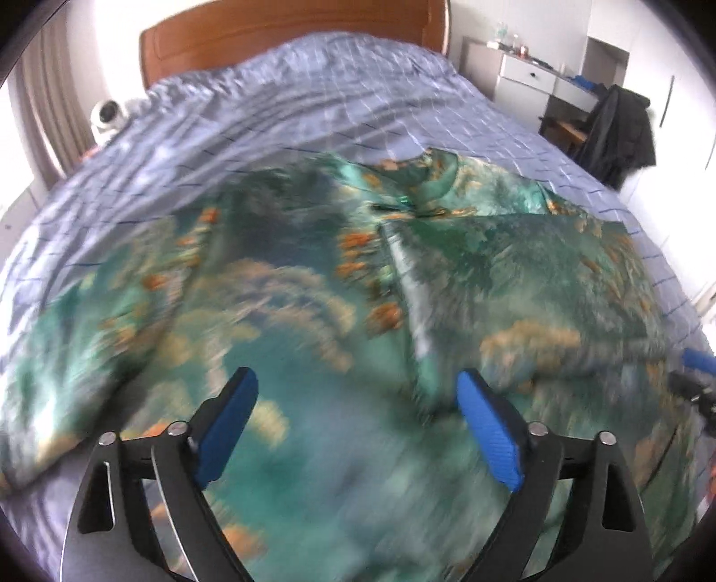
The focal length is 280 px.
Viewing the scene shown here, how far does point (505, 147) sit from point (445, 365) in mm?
502

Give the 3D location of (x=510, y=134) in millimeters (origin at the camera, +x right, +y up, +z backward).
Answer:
(373, 385, -500)

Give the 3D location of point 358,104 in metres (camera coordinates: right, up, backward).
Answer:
(0.008, 0.469, -0.560)

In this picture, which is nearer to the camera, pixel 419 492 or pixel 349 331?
pixel 419 492

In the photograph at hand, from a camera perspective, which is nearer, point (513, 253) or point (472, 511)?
point (472, 511)

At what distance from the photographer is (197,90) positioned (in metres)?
0.822

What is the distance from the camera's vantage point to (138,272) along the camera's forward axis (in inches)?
7.63

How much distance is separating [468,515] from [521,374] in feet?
0.315

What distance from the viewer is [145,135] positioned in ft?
1.856

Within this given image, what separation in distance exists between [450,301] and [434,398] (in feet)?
0.210

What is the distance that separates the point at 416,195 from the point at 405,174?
1.90 inches

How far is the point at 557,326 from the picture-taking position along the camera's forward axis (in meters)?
0.159

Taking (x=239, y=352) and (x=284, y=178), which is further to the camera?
(x=284, y=178)

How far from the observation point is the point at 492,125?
21.09 inches

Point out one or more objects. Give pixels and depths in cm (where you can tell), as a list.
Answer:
- large shiny green garment [313, 286]: 20.2 cm
- wooden headboard [284, 36]

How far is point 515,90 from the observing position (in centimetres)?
101.6

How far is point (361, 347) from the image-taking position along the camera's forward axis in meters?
0.176

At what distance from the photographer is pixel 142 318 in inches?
6.28
